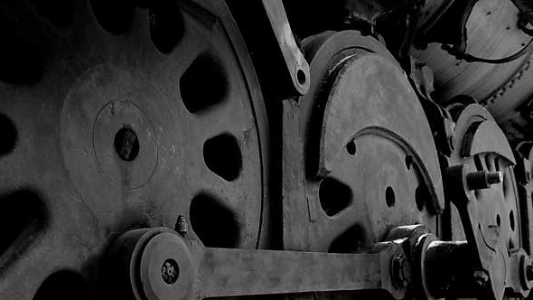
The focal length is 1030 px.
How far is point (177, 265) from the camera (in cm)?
346.2
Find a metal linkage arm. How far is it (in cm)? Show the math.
Position in the image: (244, 271)
Edges: (111, 268), (409, 274)
Size in the image = sqrt((409 - 111)**2 + (274 - 268)**2) = 298 px
True size ~ 106.1 cm
Depth = focal length * true size / size in the image = 1030 * 106.1 / 298 = 366.7 cm
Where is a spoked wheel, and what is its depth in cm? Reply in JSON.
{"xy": [364, 186], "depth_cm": 479.6}
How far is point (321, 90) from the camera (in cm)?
449.5
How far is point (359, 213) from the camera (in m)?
4.736
